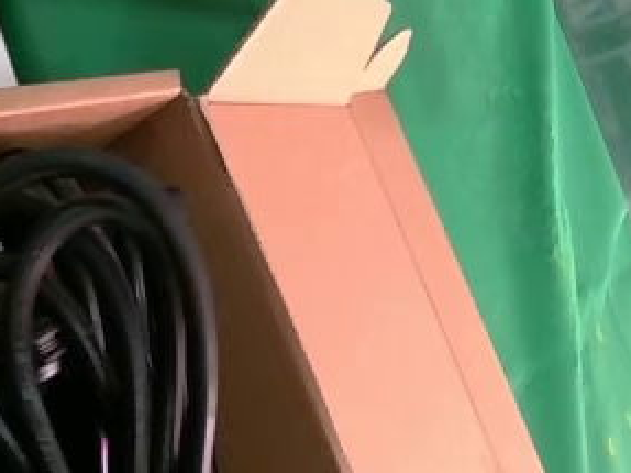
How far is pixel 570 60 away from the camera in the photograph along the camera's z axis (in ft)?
2.31

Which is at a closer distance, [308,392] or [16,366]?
[16,366]

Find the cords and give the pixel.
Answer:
(34,331)

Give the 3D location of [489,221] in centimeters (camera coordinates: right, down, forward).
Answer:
(9.4, -0.8, 50.2)

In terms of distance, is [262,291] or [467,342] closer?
[262,291]

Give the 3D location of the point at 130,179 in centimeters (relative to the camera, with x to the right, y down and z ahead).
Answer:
(-3.8, -1.2, 17.3)

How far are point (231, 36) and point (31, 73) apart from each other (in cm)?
11.2

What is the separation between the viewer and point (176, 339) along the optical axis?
16.6cm

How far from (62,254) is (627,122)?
12.262ft

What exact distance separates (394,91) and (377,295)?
0.17m

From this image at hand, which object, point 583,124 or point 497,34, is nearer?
point 497,34

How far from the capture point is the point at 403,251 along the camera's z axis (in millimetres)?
350

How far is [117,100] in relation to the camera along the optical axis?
0.21 meters

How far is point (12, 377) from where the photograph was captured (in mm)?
147

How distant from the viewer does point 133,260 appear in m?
0.17

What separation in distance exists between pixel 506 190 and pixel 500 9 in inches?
6.37

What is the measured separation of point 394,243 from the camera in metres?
0.35

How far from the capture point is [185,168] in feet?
0.77
